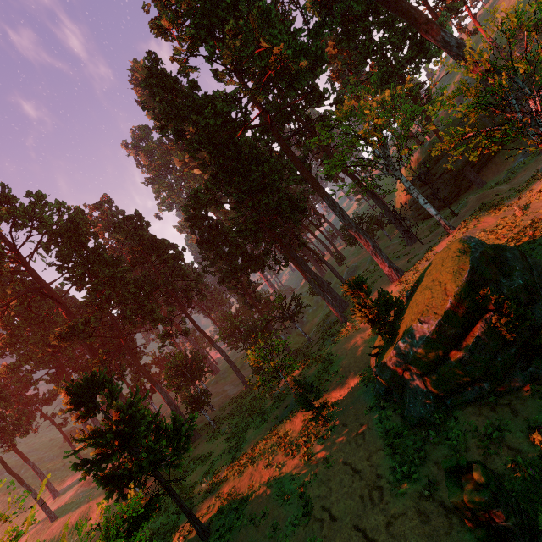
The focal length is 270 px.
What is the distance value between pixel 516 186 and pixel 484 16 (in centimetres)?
6633

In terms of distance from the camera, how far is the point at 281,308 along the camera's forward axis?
1350 inches

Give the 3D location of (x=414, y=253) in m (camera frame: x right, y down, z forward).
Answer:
(15.50, -1.87, 29.27)

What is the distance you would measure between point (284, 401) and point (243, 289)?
1780 centimetres

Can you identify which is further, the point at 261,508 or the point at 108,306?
the point at 108,306

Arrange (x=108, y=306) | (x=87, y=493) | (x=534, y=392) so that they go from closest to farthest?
(x=534, y=392)
(x=108, y=306)
(x=87, y=493)

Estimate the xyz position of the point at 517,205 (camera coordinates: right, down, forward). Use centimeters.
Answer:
(1914, -509, 2102)

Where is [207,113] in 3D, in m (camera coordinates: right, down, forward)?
(-6.61, -16.46, 28.39)

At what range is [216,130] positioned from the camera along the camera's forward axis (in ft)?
99.1

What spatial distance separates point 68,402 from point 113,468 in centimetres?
1683

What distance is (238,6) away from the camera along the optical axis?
896 inches

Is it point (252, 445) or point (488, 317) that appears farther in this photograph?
point (252, 445)

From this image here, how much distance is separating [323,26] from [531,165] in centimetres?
2395

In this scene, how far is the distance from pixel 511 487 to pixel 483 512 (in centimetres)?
217

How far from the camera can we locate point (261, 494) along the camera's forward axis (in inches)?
603

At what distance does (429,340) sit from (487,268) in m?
3.63

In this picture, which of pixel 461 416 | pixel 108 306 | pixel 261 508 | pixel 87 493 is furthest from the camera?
pixel 87 493

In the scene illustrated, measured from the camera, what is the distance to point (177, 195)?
70.6m

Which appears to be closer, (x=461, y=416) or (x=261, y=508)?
(x=461, y=416)

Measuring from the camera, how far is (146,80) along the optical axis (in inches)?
1256

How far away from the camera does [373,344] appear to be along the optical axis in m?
20.6

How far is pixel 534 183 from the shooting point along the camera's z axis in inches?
875

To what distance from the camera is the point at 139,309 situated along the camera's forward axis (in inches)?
1344
